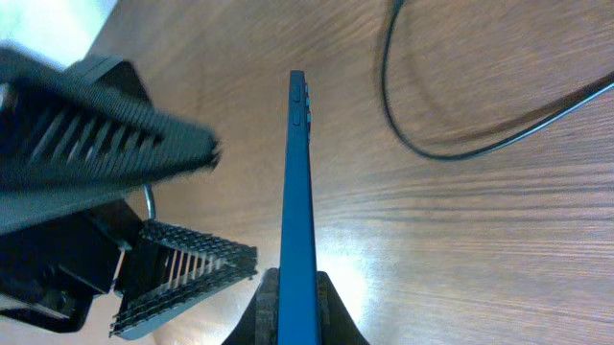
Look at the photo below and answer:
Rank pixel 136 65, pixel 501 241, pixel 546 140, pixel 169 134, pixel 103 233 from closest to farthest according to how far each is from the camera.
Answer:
pixel 169 134, pixel 103 233, pixel 546 140, pixel 501 241, pixel 136 65

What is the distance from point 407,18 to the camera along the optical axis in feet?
0.77

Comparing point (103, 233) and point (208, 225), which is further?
point (208, 225)

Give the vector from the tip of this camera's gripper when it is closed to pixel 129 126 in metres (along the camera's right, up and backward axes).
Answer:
(-0.055, 0.049, -0.004)

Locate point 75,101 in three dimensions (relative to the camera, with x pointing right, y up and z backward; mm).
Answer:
(-73, 22, -98)

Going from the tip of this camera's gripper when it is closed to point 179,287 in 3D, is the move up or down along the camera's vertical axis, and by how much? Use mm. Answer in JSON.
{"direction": "down", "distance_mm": 28}

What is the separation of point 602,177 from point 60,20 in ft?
2.48

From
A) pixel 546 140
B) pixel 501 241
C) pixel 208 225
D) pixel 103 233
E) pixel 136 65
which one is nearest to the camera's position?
pixel 103 233

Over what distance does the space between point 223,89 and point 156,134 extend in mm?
321

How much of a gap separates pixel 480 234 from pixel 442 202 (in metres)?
0.04

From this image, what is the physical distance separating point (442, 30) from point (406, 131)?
7.8 cm

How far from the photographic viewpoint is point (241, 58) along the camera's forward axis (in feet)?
1.20

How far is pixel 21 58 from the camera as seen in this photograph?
0.10 m

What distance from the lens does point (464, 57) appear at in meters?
0.22

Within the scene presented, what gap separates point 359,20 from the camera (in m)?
0.26

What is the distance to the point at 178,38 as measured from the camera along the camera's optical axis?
0.44 meters

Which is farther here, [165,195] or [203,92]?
[165,195]

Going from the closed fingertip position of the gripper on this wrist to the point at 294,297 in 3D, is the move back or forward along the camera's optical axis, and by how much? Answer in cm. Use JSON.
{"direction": "back", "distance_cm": 2.9}

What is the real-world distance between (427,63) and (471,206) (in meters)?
0.11

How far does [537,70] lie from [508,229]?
109 mm

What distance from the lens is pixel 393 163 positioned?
0.27 meters

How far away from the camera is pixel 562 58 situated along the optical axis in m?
0.18

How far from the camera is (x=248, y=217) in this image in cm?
42.4

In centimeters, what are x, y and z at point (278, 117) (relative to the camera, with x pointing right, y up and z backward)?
(-2.8, 6.0, -34.6)

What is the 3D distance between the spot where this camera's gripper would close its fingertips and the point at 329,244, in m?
0.25

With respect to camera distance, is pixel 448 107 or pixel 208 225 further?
pixel 208 225

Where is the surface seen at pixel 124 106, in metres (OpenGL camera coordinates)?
(-0.058, 0.021, -0.100)
